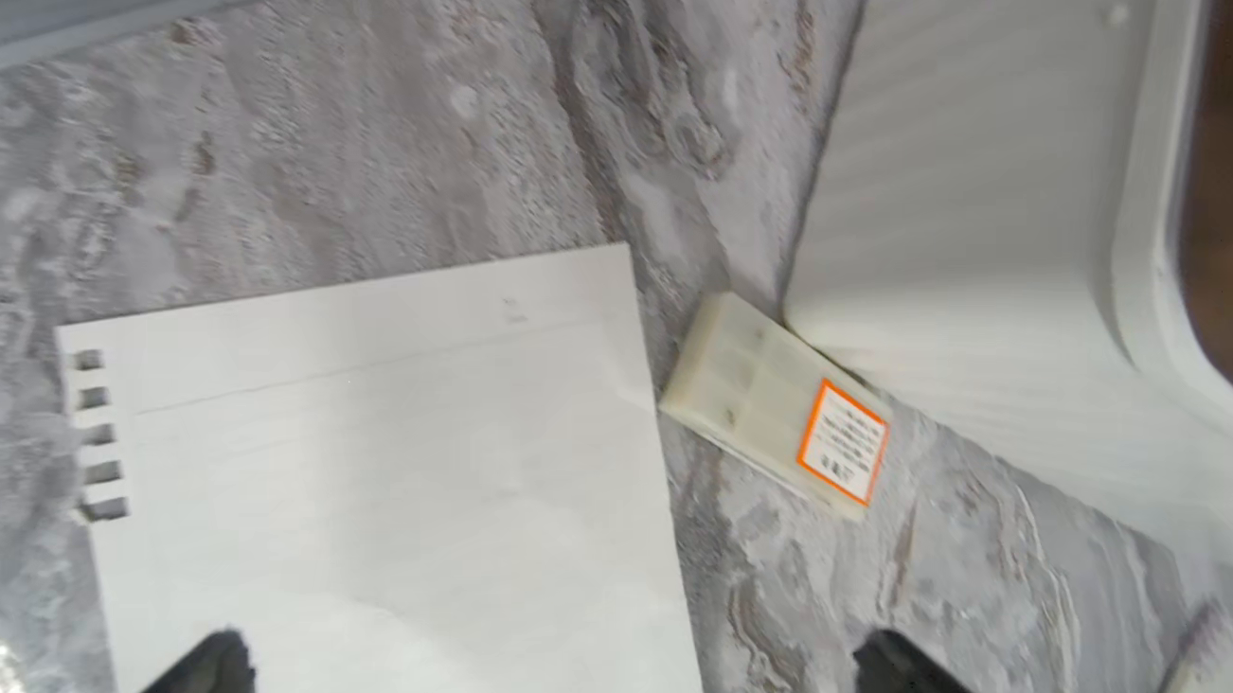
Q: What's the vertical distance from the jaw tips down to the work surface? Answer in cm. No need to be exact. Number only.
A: 12
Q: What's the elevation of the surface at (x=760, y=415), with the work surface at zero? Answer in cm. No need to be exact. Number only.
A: 2
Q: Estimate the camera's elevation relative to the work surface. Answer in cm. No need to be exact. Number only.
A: 21
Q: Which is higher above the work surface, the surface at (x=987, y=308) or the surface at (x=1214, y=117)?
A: surface at (x=1214, y=117)
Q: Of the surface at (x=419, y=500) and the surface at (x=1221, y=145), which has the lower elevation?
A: surface at (x=419, y=500)
